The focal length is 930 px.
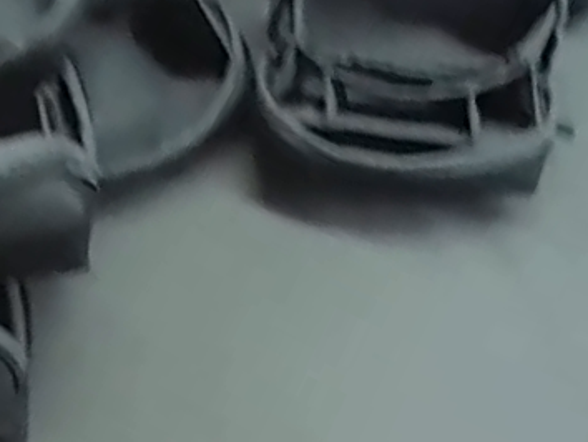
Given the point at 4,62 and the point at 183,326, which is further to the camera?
the point at 183,326

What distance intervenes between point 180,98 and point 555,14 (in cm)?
22.8

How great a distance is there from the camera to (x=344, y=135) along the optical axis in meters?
0.510

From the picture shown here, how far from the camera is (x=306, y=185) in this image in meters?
0.554

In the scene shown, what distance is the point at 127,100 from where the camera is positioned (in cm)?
55.7

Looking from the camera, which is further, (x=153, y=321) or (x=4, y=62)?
(x=153, y=321)

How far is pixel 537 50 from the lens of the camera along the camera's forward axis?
1.687 feet

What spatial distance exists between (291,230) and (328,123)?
2.98 inches

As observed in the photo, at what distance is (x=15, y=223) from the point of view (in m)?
0.365

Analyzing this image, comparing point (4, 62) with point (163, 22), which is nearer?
point (4, 62)

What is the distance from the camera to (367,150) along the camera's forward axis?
50.4 centimetres

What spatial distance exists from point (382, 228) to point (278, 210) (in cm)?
6.5

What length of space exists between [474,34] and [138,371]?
29.0 cm

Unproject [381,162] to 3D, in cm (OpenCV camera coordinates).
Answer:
(4.7, -3.2, 50.0)

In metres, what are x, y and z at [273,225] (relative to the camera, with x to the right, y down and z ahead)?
(-0.012, 0.002, 0.554)

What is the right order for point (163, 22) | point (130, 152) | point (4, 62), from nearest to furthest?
point (4, 62) < point (130, 152) < point (163, 22)

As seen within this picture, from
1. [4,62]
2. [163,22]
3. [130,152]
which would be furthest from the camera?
[163,22]

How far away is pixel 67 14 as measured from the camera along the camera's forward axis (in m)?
0.393

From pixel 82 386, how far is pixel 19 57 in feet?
0.686

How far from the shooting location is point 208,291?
548 mm

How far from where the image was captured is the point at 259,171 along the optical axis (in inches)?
21.61

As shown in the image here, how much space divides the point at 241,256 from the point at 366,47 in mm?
147

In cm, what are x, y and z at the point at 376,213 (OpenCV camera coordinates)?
(5.0, -0.5, 55.9)
